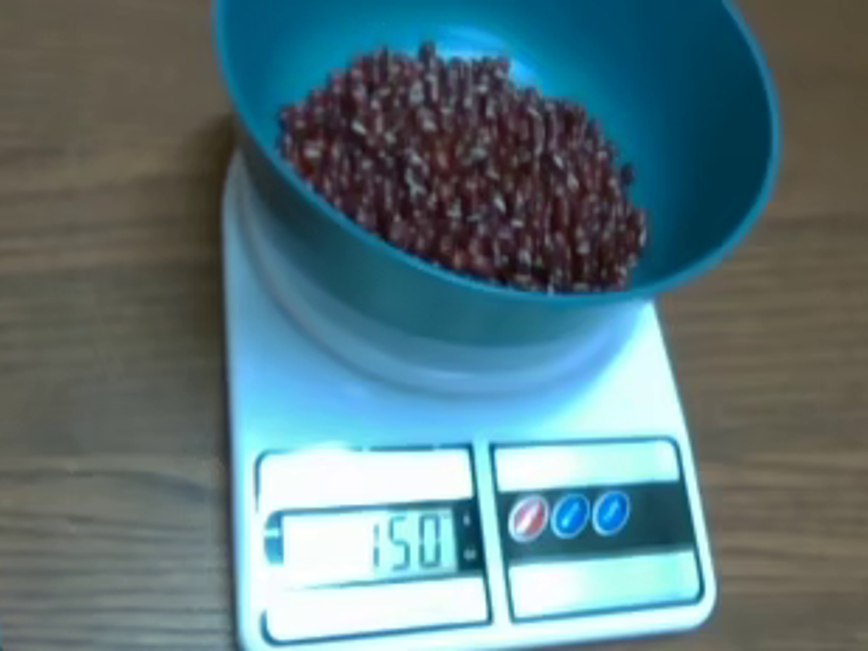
In the wrist camera's frame, what's the left/right, up/down and forward/back translation from the white scale seen at (467, 500) to the display seen at (369, 545)? I need it in m.
Left: 0.029 meters; down: 0.011 meters; back: 0.012 meters

is the display seen at (369, 545) more than 0.05 meters across
Reply YES or NO.
NO

